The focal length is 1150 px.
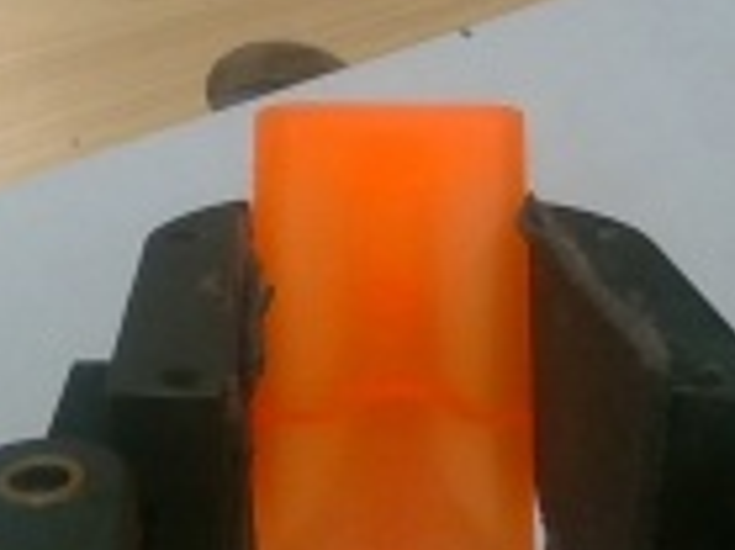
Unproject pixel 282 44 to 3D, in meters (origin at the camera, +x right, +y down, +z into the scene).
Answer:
(-0.028, -0.074, 0.370)

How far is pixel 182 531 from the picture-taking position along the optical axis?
0.07 metres

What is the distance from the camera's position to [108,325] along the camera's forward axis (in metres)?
0.26

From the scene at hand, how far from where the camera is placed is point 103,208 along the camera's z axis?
286 mm

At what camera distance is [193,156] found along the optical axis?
0.995 ft

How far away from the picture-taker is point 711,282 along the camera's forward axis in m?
0.30

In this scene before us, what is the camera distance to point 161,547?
2.97 inches

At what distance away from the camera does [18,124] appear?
32.9cm

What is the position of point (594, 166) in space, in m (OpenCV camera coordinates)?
(0.062, -0.030, 0.326)

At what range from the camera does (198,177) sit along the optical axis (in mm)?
299

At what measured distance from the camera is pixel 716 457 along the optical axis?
0.246 feet
